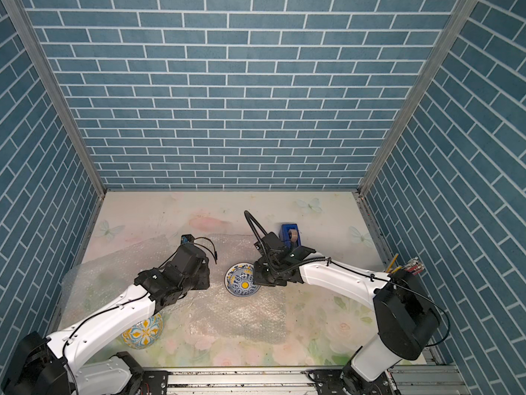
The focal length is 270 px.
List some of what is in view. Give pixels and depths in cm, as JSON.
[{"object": "blue tape dispenser", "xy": [285, 228], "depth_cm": 102.5}, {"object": "clear bubble wrap sheet", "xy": [103, 269], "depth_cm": 98.1}, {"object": "aluminium base rail", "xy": [436, 385], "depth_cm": 77.3}, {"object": "bundle of coloured pencils", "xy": [391, 268], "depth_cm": 85.4}]
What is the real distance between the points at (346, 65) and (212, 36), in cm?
42.6
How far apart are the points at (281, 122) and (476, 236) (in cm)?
66.7
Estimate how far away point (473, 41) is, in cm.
73.9
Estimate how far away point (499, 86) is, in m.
0.659
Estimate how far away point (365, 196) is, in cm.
127.4
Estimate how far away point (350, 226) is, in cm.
111.7
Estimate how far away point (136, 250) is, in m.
1.031
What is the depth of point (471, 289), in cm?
72.9
